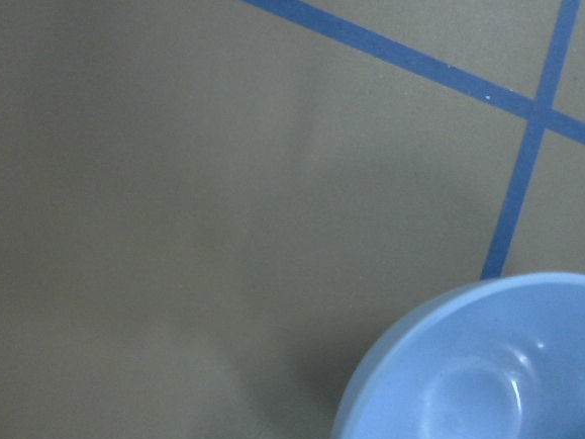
is the camera less than 0.096 m away from the surface at (x=110, y=142)
Write 1 for yes and 0 for no.
Answer:
0
checking depth order, the surface at (x=142, y=279) or the surface at (x=567, y=146) nearer the camera?
Answer:
The surface at (x=142, y=279).
Of the two, the surface at (x=17, y=54) and the surface at (x=474, y=200), which one is farther back?
Answer:
The surface at (x=474, y=200).
i need the depth for the surface at (x=312, y=162)
Answer:
0.206 m.
Estimate how far from the lens the surface at (x=315, y=75) is.
Answer:
0.206 m.
